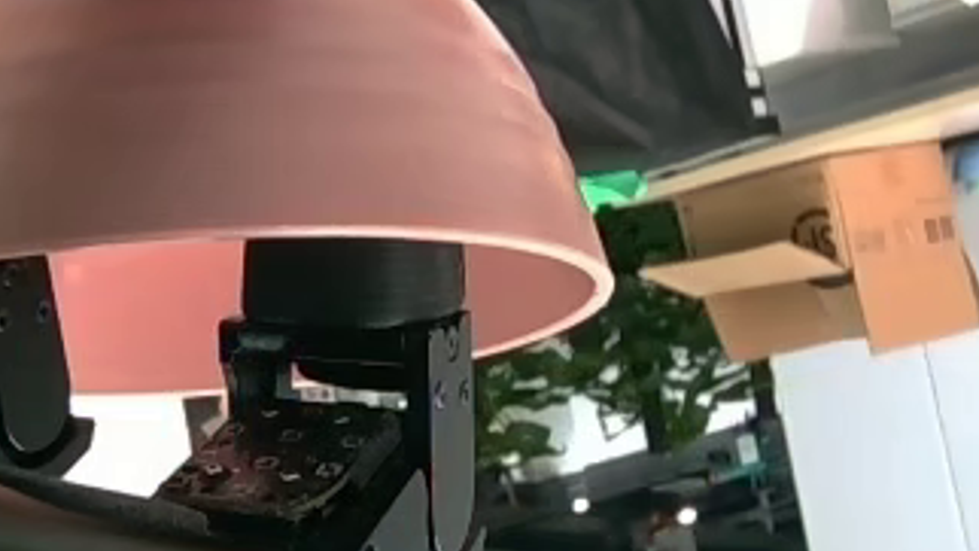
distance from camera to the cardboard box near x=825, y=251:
6 ft
